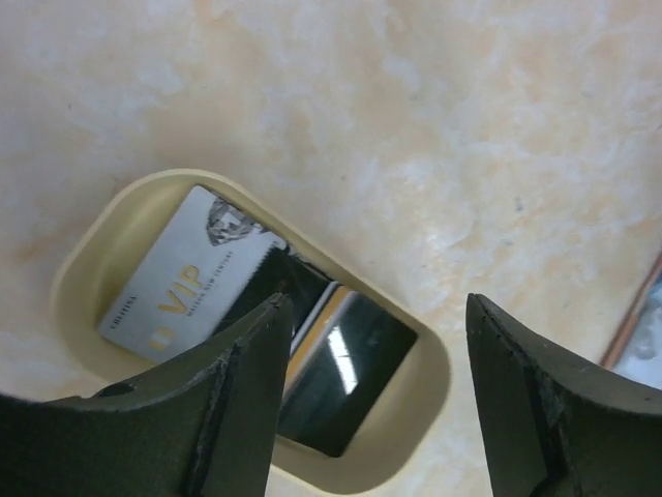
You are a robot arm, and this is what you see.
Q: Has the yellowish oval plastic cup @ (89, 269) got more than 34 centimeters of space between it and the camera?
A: No.
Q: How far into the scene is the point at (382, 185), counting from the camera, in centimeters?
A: 25.8
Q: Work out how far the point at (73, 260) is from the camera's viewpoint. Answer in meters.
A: 0.222
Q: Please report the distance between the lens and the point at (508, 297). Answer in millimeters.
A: 284
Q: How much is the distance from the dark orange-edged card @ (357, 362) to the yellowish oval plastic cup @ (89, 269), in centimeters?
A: 14.4
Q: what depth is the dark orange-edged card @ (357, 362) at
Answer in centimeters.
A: 25.2
